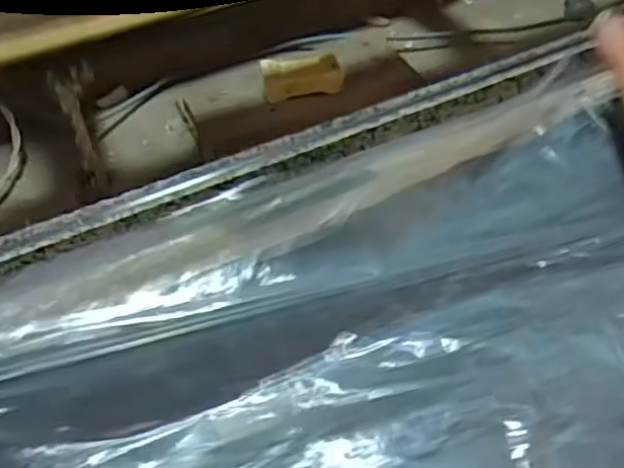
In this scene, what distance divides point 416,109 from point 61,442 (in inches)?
10.41

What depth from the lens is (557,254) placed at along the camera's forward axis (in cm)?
34.6

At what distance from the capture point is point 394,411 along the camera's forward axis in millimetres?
295

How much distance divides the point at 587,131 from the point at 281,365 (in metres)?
0.247

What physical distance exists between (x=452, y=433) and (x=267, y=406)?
0.083 m

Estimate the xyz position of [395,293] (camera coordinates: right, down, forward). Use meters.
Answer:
(0.044, 0.031, 0.341)

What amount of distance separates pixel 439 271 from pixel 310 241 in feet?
0.230

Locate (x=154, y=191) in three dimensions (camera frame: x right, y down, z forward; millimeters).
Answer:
(-87, -23, 370)

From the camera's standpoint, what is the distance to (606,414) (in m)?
0.292

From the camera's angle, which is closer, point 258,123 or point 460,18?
point 258,123

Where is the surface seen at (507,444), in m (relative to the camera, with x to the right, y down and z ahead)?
(0.084, 0.090, 0.278)

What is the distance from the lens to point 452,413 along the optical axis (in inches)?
11.47

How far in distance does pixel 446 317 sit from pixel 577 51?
0.214m

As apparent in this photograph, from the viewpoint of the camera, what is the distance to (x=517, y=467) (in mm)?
273

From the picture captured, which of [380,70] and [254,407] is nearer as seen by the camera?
[254,407]

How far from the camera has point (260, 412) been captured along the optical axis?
0.299m

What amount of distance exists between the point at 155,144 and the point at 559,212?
10.09 inches

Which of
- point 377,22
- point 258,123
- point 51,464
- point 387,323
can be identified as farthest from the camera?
point 377,22

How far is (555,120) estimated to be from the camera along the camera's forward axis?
41.5cm

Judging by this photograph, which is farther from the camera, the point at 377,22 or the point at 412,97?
the point at 377,22

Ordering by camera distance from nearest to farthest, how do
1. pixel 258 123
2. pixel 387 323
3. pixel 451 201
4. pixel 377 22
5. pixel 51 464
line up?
pixel 51 464
pixel 387 323
pixel 451 201
pixel 258 123
pixel 377 22

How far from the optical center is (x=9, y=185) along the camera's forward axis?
1.341ft

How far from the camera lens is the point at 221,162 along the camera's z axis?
38.1cm
